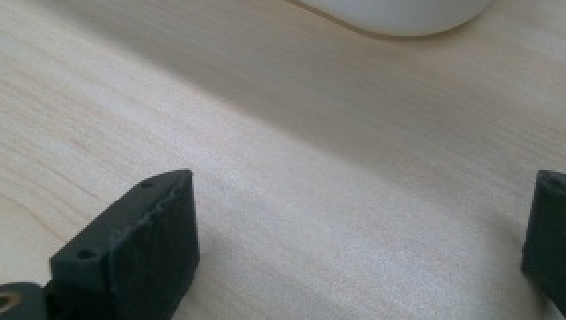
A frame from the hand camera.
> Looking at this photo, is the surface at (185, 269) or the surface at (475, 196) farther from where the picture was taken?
surface at (475, 196)
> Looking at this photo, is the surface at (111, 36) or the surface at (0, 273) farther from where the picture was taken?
surface at (111, 36)
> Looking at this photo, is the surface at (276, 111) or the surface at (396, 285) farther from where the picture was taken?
surface at (276, 111)
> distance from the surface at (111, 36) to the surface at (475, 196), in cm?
12.5
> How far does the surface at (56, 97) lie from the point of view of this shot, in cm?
13.7
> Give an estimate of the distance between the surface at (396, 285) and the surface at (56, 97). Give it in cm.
11.4
